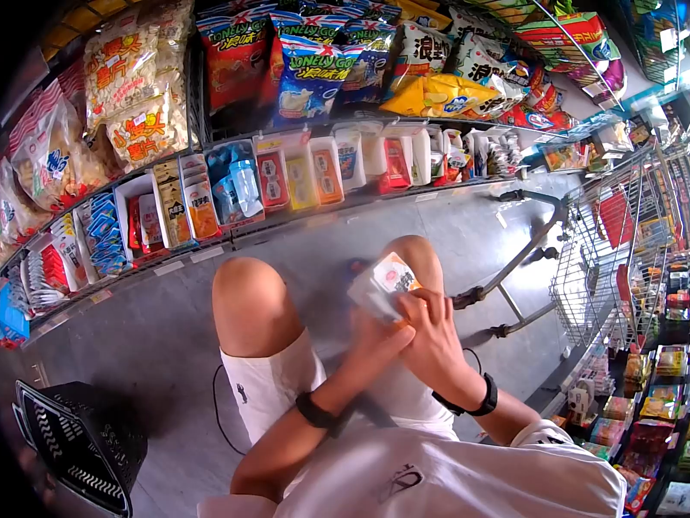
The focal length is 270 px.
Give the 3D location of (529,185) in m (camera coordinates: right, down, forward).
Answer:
(1.057, -0.444, 1.229)

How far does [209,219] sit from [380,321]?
19.48 inches

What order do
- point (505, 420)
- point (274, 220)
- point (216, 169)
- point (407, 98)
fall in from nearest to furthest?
point (505, 420), point (407, 98), point (216, 169), point (274, 220)

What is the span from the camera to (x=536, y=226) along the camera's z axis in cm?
126.5

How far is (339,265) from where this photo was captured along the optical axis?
890mm

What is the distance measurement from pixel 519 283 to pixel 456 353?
3.650 ft

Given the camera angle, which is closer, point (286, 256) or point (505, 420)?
point (505, 420)

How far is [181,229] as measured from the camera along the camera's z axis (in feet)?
2.046

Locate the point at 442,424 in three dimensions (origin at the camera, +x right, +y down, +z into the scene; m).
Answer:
(0.201, 0.358, 0.462)

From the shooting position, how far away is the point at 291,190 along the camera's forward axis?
683 millimetres

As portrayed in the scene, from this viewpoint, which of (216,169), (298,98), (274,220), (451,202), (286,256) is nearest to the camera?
(298,98)

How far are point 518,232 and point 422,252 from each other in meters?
1.106

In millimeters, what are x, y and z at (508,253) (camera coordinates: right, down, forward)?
(796, -32, 1122)

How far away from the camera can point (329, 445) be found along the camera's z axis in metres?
0.346

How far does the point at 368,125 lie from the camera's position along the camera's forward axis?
663mm

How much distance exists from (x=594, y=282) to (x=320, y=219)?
3.577 feet

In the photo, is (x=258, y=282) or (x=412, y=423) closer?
(x=258, y=282)

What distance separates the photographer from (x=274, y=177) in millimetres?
667

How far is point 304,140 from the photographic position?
1.442ft

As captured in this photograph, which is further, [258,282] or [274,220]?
[274,220]

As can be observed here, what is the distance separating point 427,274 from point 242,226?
48.5 cm

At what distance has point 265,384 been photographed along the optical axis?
1.101 ft

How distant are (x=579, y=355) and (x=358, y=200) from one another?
5.425ft
